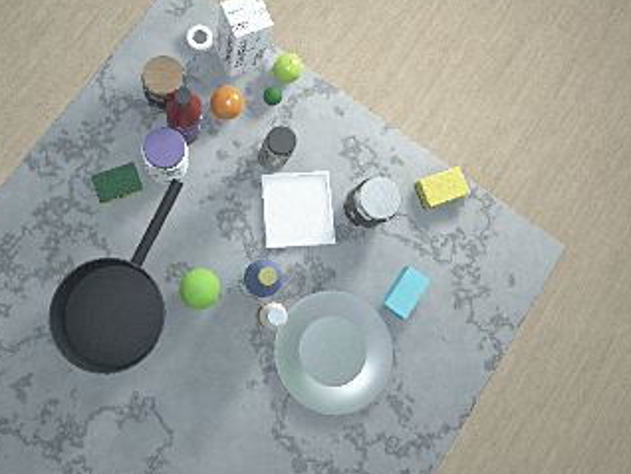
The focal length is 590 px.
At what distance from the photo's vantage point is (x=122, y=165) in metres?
1.12

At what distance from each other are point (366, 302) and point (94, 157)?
614mm

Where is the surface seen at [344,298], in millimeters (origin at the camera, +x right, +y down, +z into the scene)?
(52, 119, 1194)

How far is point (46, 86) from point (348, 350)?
4.991ft

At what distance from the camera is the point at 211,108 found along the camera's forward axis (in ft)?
3.82

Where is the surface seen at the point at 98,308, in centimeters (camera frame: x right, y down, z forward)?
(-41.7, 13.7, 109.7)

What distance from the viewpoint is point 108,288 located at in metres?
1.10

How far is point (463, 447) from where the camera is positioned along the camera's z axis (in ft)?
7.10

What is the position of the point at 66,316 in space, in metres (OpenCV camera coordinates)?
(-0.475, 0.152, 1.082)

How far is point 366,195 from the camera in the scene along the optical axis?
113.4 cm

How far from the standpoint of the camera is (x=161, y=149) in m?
1.03

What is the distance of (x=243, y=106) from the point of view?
3.855 feet

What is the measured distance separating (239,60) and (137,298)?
1.667 feet

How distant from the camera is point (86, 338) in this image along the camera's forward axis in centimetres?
108.6

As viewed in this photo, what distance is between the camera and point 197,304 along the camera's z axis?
3.558 ft
